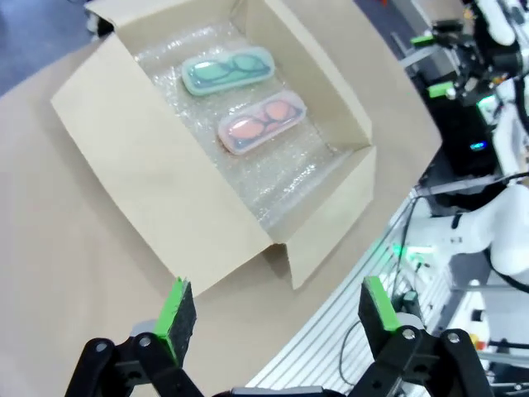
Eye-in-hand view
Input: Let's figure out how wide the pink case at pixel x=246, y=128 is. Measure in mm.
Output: 64 mm
